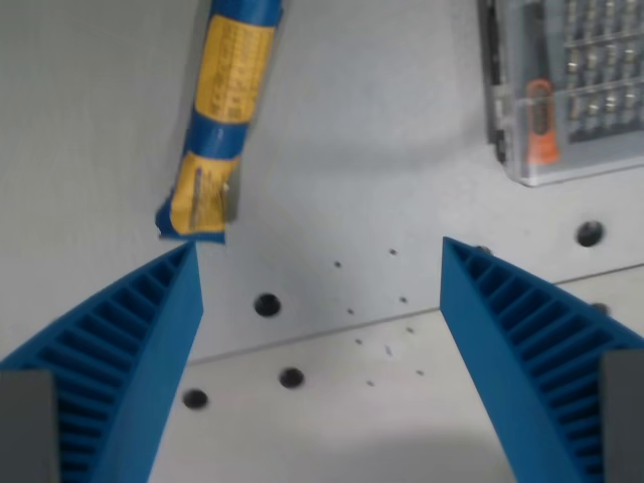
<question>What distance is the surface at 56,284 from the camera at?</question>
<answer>394 millimeters</answer>
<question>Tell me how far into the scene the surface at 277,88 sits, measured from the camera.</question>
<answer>344 millimeters</answer>
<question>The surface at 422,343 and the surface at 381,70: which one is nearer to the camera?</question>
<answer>the surface at 381,70</answer>
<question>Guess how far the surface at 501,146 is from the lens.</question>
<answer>356 millimeters</answer>
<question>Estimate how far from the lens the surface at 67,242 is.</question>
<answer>382 millimeters</answer>
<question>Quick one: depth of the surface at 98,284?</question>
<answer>396 millimeters</answer>
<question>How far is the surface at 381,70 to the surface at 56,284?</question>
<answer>244 millimeters</answer>
